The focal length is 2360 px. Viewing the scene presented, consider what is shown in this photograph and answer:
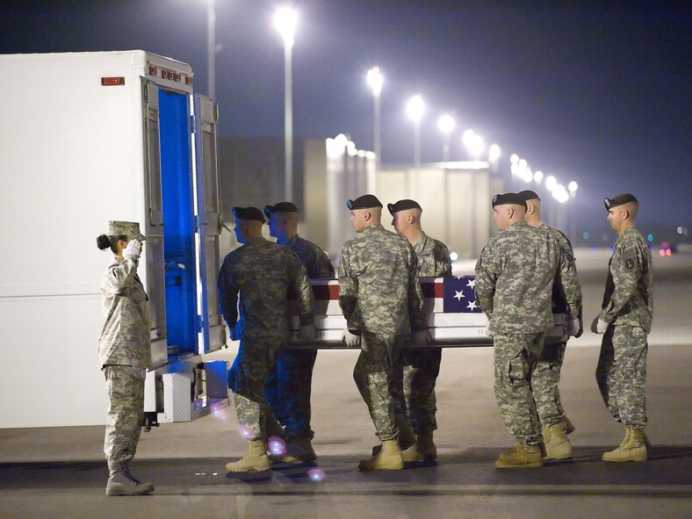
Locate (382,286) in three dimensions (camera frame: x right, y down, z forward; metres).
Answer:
(0.28, 0.21, 18.47)

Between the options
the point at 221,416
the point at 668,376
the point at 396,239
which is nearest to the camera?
the point at 396,239

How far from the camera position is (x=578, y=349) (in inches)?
1504

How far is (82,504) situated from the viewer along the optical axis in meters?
16.3

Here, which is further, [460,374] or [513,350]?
[460,374]

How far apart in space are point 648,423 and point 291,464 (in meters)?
4.53

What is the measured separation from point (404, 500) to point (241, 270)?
3.02 metres

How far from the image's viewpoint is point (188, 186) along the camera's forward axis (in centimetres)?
1899

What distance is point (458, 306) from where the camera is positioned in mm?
19215

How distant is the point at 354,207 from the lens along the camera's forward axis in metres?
19.2

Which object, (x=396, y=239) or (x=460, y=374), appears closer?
(x=396, y=239)

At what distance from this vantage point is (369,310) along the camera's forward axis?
727 inches

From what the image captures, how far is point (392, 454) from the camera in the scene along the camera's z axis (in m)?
18.4

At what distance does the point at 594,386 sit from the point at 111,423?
1295 centimetres

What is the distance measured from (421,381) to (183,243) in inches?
90.7

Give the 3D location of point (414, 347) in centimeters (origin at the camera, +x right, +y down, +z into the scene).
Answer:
(56, 72, 1928)

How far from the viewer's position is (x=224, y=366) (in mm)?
18270

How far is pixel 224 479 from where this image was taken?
18.0m

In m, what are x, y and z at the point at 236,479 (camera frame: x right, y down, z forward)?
(-0.83, 1.67, 17.89)

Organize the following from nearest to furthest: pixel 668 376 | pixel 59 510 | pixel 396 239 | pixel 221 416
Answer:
pixel 59 510 → pixel 396 239 → pixel 221 416 → pixel 668 376

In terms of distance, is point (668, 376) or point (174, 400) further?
point (668, 376)

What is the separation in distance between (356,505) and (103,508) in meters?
1.71

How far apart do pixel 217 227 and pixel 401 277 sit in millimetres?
1685
